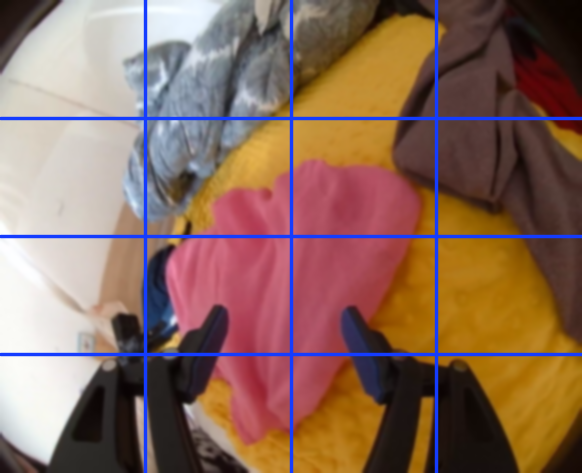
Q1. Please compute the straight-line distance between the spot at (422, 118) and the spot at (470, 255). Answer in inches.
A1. approx. 4.1 inches

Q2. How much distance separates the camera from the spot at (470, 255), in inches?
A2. approx. 4.1 inches

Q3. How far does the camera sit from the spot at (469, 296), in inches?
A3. approx. 3.9 inches

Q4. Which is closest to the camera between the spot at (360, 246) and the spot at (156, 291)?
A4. the spot at (360, 246)

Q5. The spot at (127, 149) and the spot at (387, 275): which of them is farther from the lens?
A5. the spot at (127, 149)

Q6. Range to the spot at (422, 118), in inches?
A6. approx. 4.8 inches

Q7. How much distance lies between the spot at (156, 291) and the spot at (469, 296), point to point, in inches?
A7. approx. 25.8 inches

